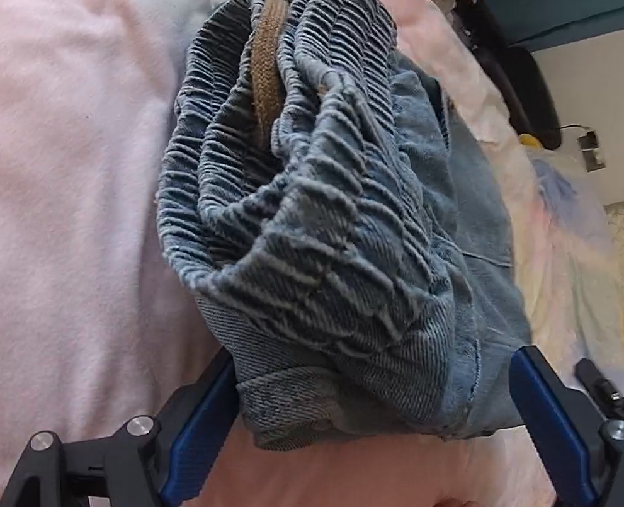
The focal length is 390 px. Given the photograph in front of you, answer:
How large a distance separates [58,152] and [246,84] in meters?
0.073

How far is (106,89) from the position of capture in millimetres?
134

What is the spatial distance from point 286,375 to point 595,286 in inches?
38.55

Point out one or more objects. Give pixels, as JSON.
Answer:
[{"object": "pink bedsheet", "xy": [2, 194]}]

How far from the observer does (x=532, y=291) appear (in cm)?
63.7

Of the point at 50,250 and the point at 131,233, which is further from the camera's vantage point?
the point at 131,233

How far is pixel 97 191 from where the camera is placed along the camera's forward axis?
126 mm

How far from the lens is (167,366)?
0.135 m

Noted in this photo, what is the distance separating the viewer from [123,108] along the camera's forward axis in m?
0.141

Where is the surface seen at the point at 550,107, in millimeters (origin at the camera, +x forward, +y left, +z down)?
(1327, -988, -630)

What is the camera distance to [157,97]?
0.157 meters

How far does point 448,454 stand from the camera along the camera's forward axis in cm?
28.2

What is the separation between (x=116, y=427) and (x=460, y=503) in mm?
293

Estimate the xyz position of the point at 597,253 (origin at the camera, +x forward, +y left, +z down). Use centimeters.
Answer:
(81.1, -74.0, 0.4)

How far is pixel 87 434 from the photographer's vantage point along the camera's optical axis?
0.101 meters

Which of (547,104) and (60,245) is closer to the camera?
(60,245)

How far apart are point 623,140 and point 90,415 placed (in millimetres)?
1769

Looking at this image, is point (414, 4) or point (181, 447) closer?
point (181, 447)
